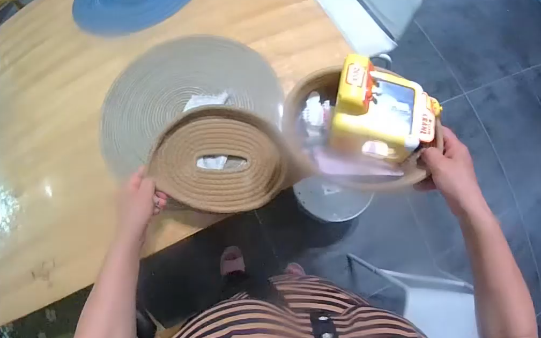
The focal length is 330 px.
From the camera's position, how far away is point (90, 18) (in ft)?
2.111

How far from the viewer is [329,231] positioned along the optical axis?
4.177 ft

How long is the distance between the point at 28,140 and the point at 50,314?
0.526 meters

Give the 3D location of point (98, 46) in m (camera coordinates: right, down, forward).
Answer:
(-0.368, -0.286, 0.627)

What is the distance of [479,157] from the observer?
1.316 meters

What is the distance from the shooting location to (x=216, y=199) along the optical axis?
50.6cm

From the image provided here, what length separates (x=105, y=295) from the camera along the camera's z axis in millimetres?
342

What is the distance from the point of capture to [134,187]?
0.456 metres

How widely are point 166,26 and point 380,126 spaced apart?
1.660 ft

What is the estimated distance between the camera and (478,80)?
1.342 m

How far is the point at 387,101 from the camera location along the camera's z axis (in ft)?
1.193

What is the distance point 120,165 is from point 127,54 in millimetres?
243

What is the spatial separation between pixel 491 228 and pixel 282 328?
25.7 cm

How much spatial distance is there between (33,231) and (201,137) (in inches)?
15.59

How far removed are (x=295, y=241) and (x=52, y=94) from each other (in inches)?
37.94

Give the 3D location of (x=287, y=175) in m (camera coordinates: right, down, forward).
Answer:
(0.028, 0.010, 0.545)

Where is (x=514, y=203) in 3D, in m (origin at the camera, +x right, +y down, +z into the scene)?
(1.133, 0.105, 1.225)

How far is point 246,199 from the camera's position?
0.519m
